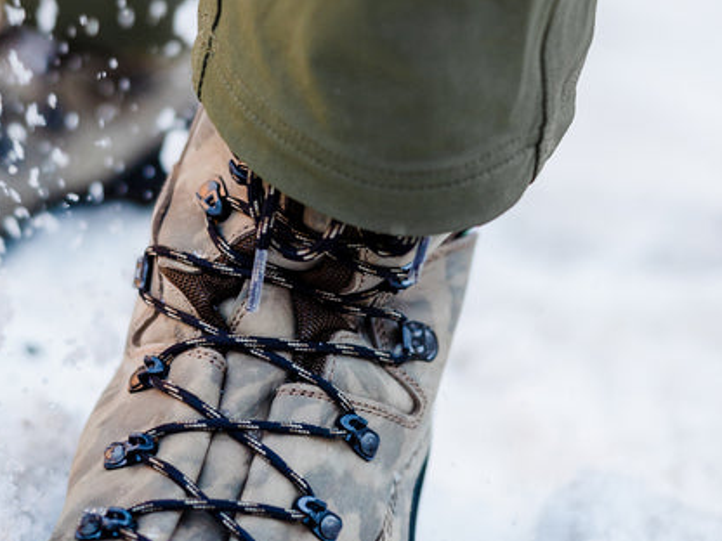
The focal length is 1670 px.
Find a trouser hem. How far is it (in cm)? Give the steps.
Pixel: (380, 177)
Opposite edges: (214, 125), (523, 191)
Size in pixels = √((523 - 214)² + (191 - 125)²) = 316 px
Actual size ≈ 10.3 cm
Depth = focal length × actual size / size in pixels = 1670 × 10.3 / 316 = 54.4 cm
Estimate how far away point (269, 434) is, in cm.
56.7
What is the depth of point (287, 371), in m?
0.58
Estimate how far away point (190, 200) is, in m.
0.62
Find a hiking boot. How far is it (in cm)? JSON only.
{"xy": [240, 512], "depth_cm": 54.6}
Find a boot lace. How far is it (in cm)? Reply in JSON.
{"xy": [290, 358], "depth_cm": 58.8}
